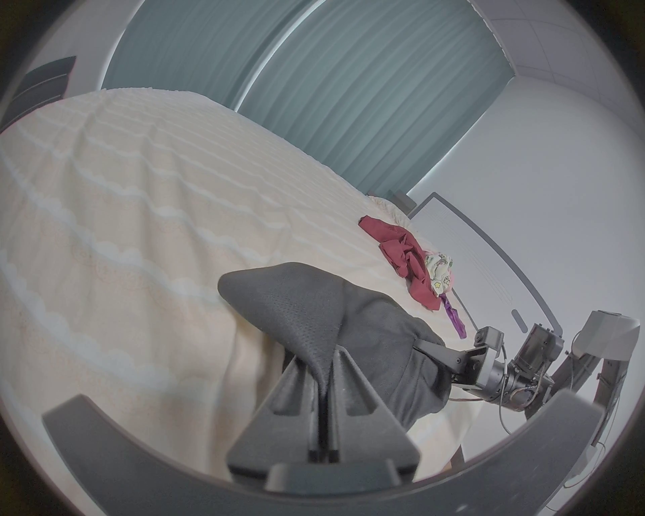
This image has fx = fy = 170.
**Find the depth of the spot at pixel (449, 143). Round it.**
53 in.

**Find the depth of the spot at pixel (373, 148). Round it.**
54 in.

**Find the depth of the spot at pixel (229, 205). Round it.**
9 in.

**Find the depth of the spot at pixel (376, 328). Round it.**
7 in.

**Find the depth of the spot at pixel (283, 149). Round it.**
29 in.

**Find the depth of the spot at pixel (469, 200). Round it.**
43 in.

